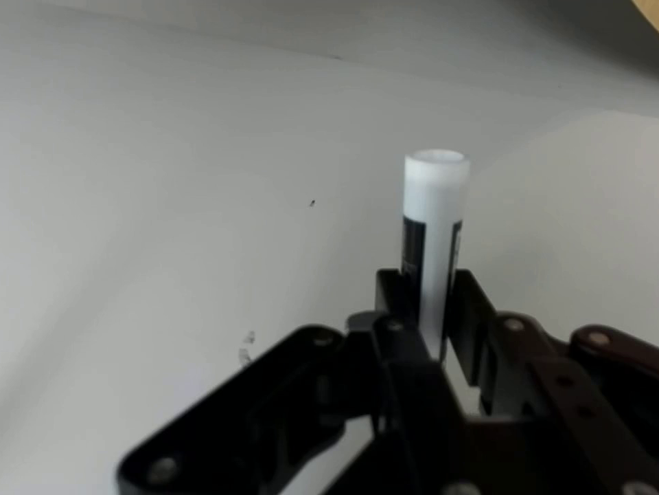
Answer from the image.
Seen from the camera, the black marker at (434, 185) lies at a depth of 14.0 centimetres.
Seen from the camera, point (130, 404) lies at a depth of 20.4 centimetres.
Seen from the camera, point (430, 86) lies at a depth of 48.7 centimetres.
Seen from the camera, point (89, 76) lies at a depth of 41.7 centimetres.
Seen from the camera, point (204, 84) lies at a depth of 43.2 centimetres.
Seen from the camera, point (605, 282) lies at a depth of 29.3 centimetres.
